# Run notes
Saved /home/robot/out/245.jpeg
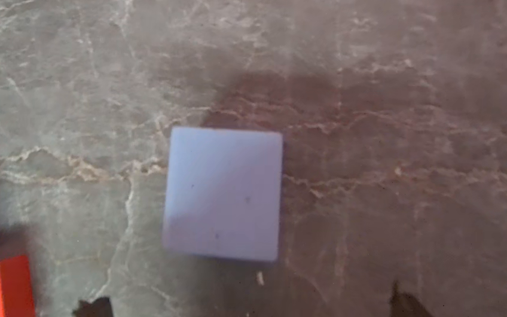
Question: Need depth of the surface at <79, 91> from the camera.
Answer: 13.8 cm

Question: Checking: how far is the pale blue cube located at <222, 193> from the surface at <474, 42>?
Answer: 9.6 cm

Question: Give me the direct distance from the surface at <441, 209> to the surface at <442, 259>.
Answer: 1.4 cm

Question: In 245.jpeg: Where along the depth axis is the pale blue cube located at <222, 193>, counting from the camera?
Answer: 10.5 cm

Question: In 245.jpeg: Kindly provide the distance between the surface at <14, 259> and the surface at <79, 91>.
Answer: 5.3 cm

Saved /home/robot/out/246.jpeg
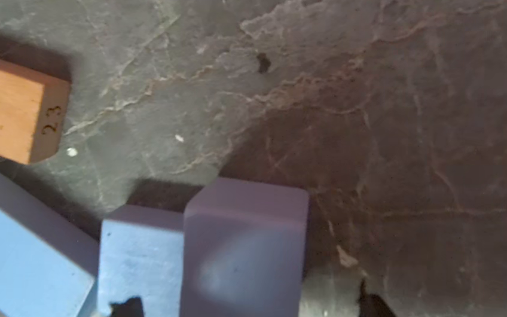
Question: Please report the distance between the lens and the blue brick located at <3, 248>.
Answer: 12.9 cm

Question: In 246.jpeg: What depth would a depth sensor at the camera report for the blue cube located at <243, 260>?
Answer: 10.4 cm

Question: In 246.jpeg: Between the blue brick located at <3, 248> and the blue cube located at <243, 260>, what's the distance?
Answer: 8.0 cm

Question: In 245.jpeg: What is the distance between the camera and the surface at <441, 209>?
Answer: 13.1 cm

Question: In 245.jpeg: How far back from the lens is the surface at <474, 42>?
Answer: 13.2 cm

